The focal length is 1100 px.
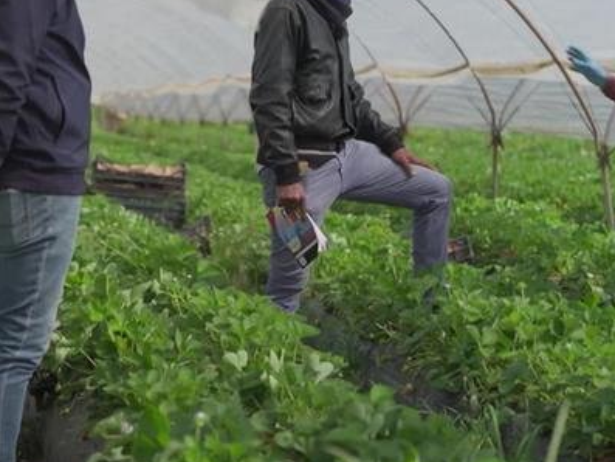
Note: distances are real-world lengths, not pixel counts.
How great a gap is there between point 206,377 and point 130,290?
4.84 feet

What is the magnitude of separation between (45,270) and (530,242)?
15.8ft

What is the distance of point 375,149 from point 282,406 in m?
1.99

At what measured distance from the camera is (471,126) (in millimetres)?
17393

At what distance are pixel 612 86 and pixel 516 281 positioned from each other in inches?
48.1

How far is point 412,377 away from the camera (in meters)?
4.68

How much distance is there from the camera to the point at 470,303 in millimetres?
4425

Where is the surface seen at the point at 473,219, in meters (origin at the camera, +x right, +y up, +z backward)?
(1.24, 0.09, -8.43)

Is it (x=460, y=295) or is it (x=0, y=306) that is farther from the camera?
(x=460, y=295)

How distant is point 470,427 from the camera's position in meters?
3.86

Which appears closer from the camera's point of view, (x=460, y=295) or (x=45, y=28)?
(x=45, y=28)

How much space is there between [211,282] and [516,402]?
6.94 feet

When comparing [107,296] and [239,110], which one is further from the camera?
[239,110]

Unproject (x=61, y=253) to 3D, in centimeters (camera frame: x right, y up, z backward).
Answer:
(-71, -7, -313)

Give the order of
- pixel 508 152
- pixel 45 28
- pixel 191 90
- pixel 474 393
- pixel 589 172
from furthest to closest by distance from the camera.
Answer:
pixel 191 90, pixel 508 152, pixel 589 172, pixel 474 393, pixel 45 28

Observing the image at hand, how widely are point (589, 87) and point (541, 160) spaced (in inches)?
259

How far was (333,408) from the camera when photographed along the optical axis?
2.88m

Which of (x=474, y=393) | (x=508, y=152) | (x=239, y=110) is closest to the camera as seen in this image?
(x=474, y=393)

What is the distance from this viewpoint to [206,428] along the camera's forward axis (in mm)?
2702

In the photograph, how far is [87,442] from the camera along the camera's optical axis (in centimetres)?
368

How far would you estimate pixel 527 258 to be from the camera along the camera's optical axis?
7062 mm

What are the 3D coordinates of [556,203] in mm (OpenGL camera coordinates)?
(2570, 291, -11693)

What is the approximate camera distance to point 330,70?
14.9ft
